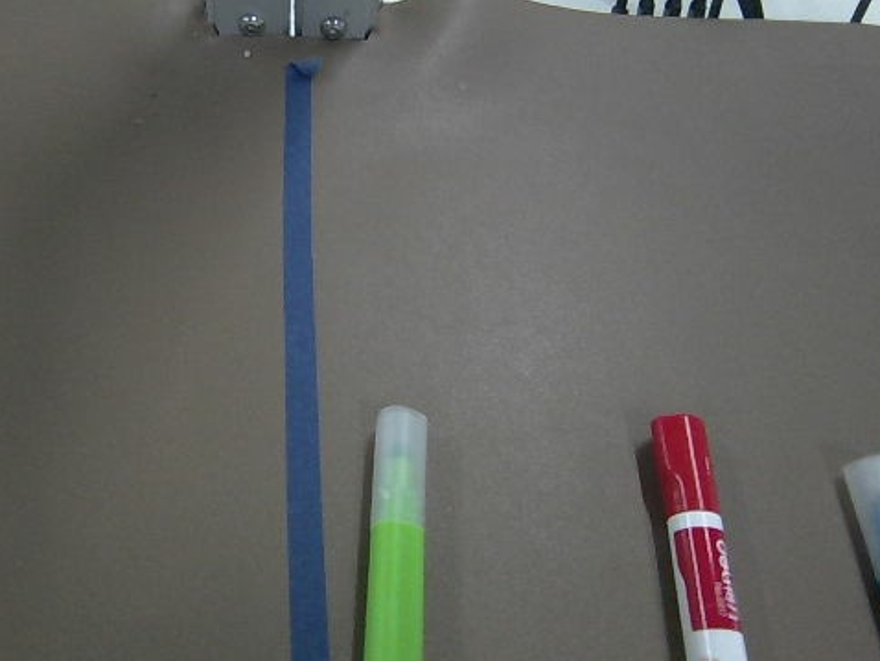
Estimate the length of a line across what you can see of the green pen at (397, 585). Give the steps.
Real span ≈ 1.4 cm
Opposite edges: (368, 584), (422, 587)
Span in the image = √((422 - 368)² + (587 - 584)²) = 54 px
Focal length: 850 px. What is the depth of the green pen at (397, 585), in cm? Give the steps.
Distance = focal length × real span / span in the image = 850 × 1.4 / 54 = 22.0 cm
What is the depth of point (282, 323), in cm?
28.2
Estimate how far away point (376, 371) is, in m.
0.275
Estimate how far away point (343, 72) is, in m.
0.346
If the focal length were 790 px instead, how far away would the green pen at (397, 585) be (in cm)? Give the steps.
Distance = focal length × real span / span in the image = 790 × 1.4 / 54 = 20.5 cm
